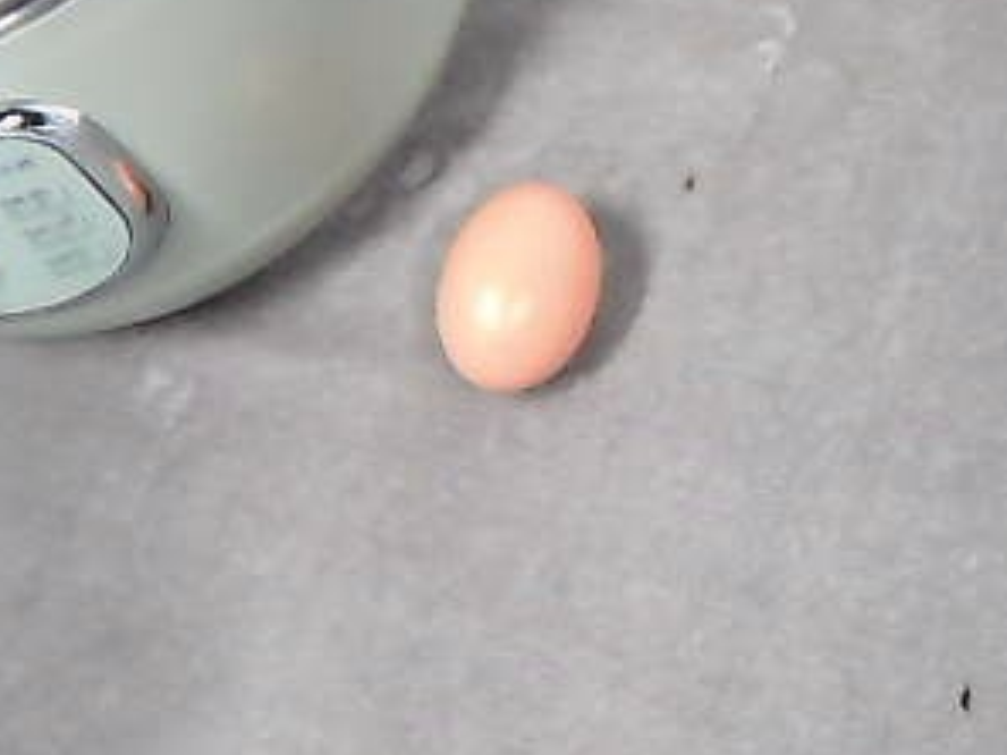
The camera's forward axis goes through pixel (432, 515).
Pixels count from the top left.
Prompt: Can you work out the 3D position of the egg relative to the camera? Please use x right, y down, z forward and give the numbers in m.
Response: 0.023, -0.064, 0.395

